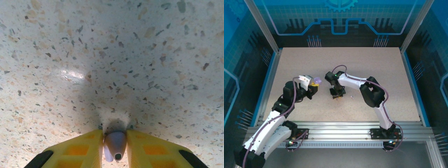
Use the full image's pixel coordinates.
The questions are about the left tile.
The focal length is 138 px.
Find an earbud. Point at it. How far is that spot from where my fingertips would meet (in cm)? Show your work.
Where the fingertips would meet: at (114, 136), depth ≈ 9.3 cm
Earbud: at (115, 142), depth ≈ 8.3 cm
Ahead = object depth − fingertip depth = 8.3 − 9.3 = -1.0 cm
Right of the fingertips ≈ 0.0 cm
Down from the fingertips ≈ 0.1 cm
Straight-line distance = √(ahead² + right² + down²) = √((-1.0)² + 0.0² + 0.1²) = 1.0 cm
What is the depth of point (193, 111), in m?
0.076
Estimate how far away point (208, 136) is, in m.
0.085
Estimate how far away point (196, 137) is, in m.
0.086
